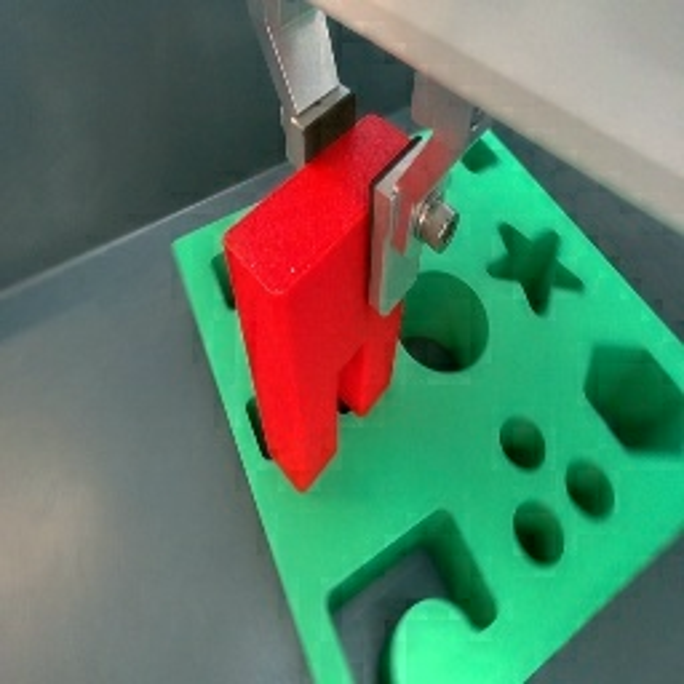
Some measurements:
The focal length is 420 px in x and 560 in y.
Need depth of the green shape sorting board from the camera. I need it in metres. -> 0.208m
